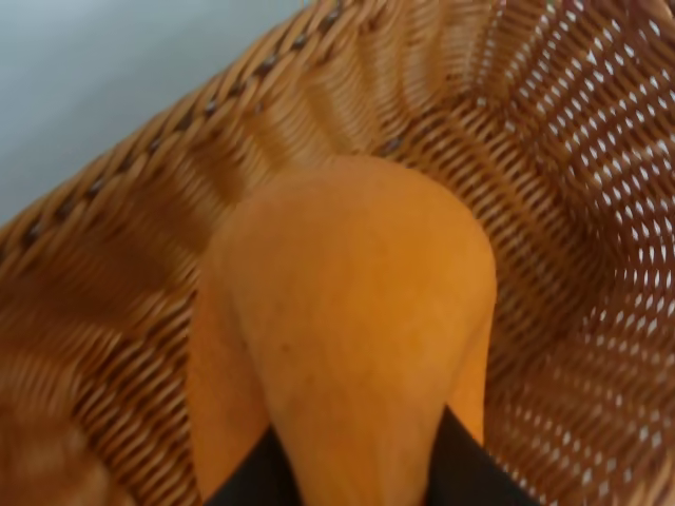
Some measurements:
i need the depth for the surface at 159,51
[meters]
Estimated at 0.284 meters.
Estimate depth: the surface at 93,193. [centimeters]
19.0 centimeters or so.
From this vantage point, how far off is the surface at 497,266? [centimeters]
28.1 centimeters from the camera.
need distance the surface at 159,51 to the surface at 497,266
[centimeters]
Estimated: 17.6 centimeters.
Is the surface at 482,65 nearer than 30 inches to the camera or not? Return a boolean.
true
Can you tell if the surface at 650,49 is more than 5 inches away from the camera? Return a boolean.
true
